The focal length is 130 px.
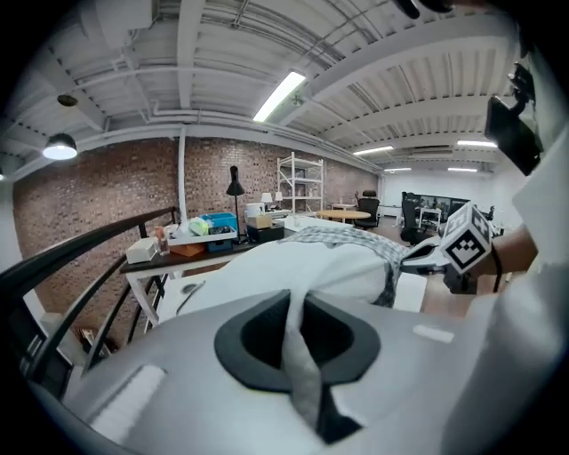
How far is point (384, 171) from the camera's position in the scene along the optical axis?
4.798 metres

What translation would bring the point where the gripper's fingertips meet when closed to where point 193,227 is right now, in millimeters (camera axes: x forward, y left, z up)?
(544, 533, 40)

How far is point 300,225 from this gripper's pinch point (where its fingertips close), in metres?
1.180

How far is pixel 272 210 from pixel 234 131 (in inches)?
76.97

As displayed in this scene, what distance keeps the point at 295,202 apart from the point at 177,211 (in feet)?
9.100

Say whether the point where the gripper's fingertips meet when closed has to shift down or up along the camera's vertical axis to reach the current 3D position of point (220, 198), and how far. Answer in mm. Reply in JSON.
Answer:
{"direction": "up", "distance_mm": 595}

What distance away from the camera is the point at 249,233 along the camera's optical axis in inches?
37.80

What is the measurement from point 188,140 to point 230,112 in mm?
1060

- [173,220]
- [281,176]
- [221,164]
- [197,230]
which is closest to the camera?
[197,230]

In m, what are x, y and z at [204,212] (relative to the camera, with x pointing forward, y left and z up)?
(2.455, 1.704, 0.238)

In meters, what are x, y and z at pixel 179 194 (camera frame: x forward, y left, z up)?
(2.054, 2.017, 0.564)

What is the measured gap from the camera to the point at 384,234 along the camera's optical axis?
132.55 inches

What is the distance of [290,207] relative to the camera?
3475 millimetres

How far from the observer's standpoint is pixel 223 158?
2.495 m

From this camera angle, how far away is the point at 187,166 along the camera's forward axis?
2136 millimetres

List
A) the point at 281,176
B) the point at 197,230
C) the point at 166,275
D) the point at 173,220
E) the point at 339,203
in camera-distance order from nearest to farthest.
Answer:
1. the point at 197,230
2. the point at 166,275
3. the point at 173,220
4. the point at 281,176
5. the point at 339,203

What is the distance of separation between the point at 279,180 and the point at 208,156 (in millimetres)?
1663

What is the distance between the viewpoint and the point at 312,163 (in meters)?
2.972

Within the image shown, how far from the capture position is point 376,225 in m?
2.774

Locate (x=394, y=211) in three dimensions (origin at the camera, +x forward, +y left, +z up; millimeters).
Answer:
(4887, -4554, 543)

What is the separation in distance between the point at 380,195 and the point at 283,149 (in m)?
4.756

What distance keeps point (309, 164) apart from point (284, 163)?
2.012ft

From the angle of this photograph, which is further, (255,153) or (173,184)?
(255,153)

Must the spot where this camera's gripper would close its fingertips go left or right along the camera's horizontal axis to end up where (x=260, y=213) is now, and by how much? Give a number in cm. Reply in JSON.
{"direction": "left", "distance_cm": 30.7}

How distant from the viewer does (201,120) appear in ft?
6.040

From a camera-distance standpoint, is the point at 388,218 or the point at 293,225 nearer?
the point at 293,225

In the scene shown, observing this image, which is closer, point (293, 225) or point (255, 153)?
point (293, 225)
